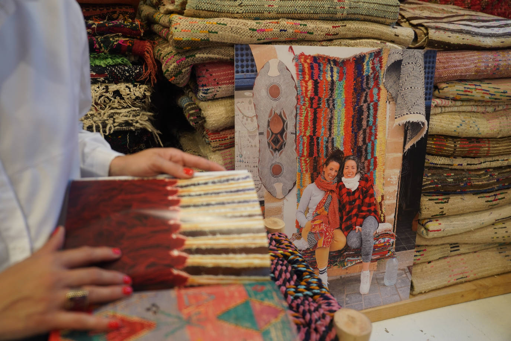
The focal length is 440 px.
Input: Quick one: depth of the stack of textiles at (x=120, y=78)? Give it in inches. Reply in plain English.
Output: Looking through the camera, the stack of textiles at (x=120, y=78) is about 38 in away.
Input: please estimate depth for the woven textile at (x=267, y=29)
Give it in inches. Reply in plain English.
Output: The depth at the woven textile at (x=267, y=29) is 35 in.
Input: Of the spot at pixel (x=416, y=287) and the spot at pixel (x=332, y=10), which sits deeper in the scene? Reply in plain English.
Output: Given the spot at pixel (x=416, y=287) and the spot at pixel (x=332, y=10), the farther one from the lens is the spot at pixel (x=416, y=287).
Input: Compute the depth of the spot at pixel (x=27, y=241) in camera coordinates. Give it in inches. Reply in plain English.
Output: In this image, the depth of the spot at pixel (x=27, y=241) is roughly 20 in.
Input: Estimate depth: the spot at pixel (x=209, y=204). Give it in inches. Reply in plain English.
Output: The z-distance from the camera to the spot at pixel (x=209, y=204) is 22 in.
